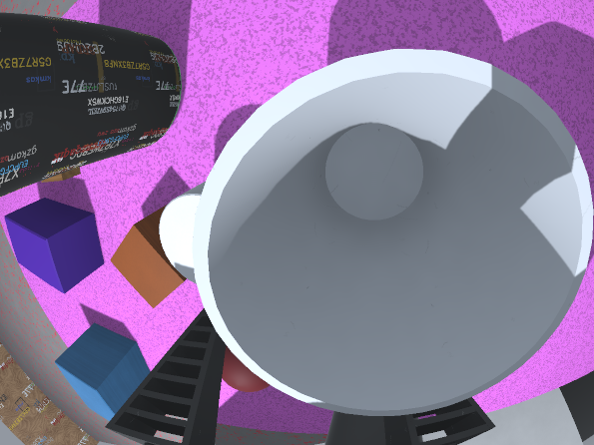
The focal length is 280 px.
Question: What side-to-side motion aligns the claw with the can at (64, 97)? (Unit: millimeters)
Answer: 74 mm to the left

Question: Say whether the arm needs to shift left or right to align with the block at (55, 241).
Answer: left

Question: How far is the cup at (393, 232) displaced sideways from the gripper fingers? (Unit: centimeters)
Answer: 4.0 cm to the right

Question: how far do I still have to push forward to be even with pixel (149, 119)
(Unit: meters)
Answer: 0.027 m

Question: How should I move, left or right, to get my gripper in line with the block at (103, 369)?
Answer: left

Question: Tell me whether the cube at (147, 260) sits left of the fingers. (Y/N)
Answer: Y

